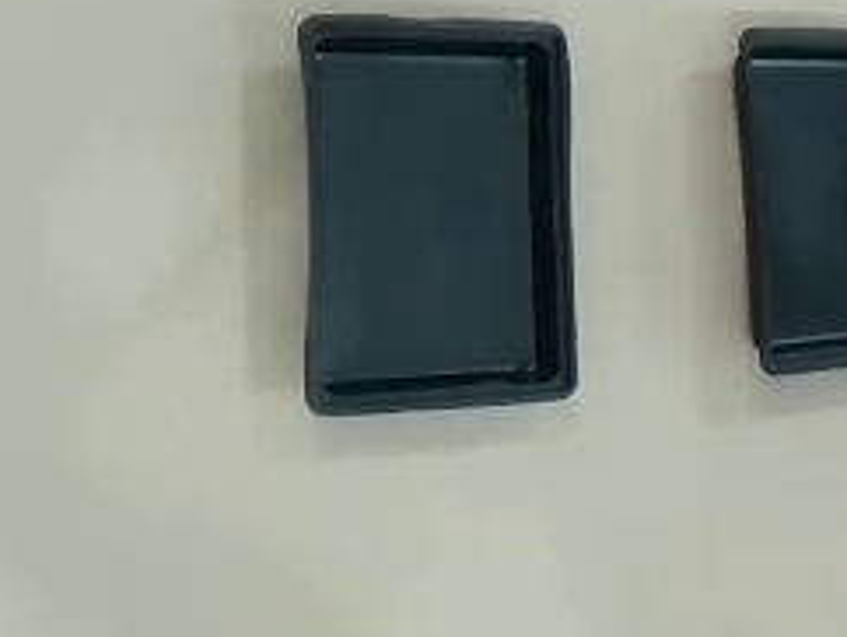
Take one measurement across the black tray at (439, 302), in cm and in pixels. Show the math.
Actual size ≈ 19.0 cm
Edge pixels: (433, 23), (441, 408)
Apparent size = sqrt((441 - 433)^2 + (408 - 23)^2) = 385 px
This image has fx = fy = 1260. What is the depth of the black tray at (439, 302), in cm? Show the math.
Depth = focal length * actual size / apparent size = 1260 * 19.0 / 385 = 62.2 cm
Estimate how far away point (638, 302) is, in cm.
67.6
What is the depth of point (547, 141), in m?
0.637
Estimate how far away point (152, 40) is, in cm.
59.3
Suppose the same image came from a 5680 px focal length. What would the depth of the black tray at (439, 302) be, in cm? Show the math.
Depth = focal length * actual size / apparent size = 5680 * 19.0 / 385 = 280.3 cm
